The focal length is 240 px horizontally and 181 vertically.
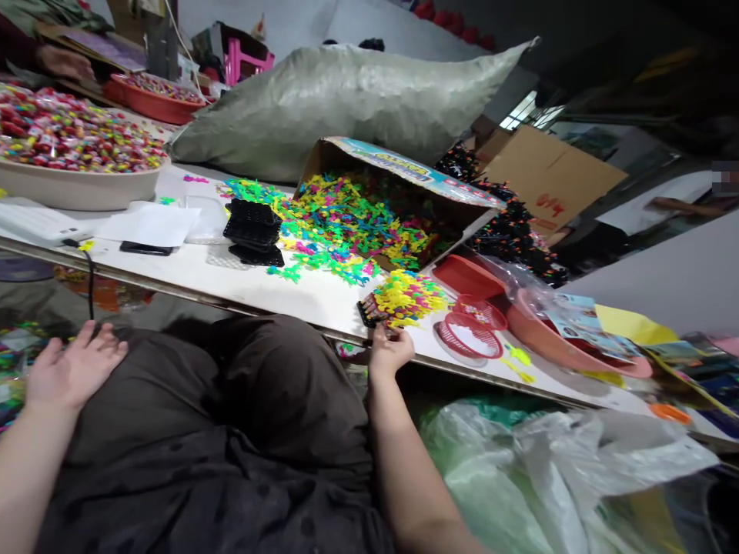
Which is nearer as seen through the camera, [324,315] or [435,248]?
[324,315]

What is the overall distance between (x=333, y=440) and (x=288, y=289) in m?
0.316

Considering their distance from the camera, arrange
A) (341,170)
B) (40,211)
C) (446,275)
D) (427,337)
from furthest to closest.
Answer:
(446,275), (341,170), (427,337), (40,211)

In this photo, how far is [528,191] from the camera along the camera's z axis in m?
1.526

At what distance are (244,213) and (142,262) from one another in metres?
0.214

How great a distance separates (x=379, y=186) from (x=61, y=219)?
2.532 feet

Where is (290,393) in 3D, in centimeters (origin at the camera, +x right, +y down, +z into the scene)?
(-10.2, 19.9, 29.2)

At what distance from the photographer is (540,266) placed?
44.93 inches

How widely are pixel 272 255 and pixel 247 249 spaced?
0.056 m

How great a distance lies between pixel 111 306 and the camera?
675 mm

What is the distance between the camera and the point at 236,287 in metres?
0.404

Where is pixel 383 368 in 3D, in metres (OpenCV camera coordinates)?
(0.018, 0.195, 0.406)

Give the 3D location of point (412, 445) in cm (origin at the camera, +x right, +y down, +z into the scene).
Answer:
(5.3, 30.1, 34.8)

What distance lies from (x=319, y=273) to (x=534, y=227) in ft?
5.279

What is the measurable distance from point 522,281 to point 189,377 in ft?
2.962

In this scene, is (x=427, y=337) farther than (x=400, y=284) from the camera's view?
Yes

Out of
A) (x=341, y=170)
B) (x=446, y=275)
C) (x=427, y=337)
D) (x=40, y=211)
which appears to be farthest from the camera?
(x=446, y=275)

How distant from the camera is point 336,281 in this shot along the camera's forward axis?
57.2cm

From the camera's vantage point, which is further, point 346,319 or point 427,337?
point 427,337

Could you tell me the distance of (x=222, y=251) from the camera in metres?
0.450

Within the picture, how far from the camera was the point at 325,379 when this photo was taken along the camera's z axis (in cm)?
31.8

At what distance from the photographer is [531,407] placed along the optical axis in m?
0.738

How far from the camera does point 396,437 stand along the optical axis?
345 millimetres
